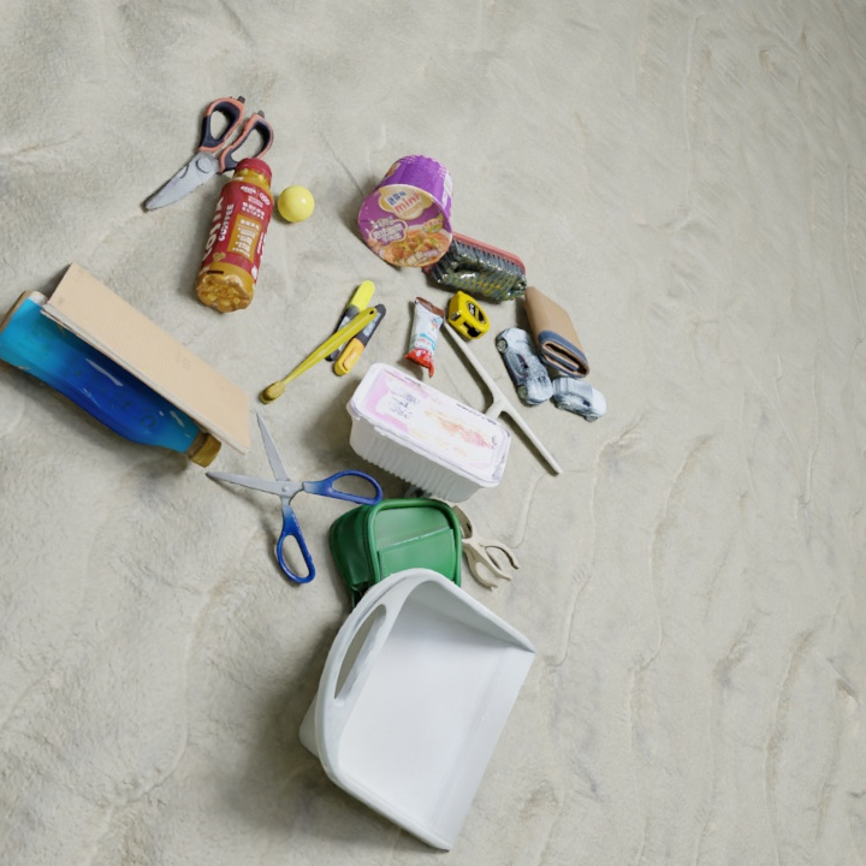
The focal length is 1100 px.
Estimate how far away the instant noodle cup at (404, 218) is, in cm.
130.5
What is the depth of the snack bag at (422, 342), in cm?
129.2
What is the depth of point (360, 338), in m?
1.228
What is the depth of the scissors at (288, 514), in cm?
106.4
